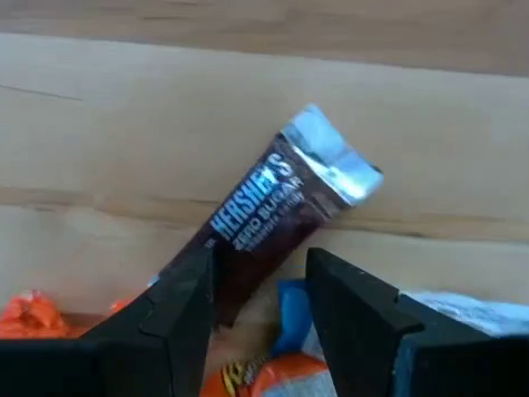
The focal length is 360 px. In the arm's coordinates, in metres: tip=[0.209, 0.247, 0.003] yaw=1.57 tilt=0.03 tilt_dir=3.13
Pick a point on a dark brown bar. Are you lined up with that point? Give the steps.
Dark brown bar: pixel (274, 228)
Where the gripper would land: (266, 263)
Error right in the picture ≈ 0.001 m
Error up in the picture ≈ 0.013 m
Picture right, in the arm's axes = (cos(yaw), sin(yaw)) = (cos(1.57), sin(1.57)) = (0.001, 1.000)
Picture up, in the arm's axes = (-sin(yaw), cos(yaw)) = (-1.000, 0.001)
Move = error right · picture right + error up · picture up = 0.001 · (0.001, 1.000) + 0.013 · (-1.000, 0.001) = (-0.013, 0.001) m
Goal = tip + move = (0.209, 0.247) + (-0.013, 0.001) = (0.196, 0.248) m
Distance to move = √((-0.013)² + 0.001²) = 0.013 m
Lined up (within 0.02 m)? 0.013 < 0.02, so yes
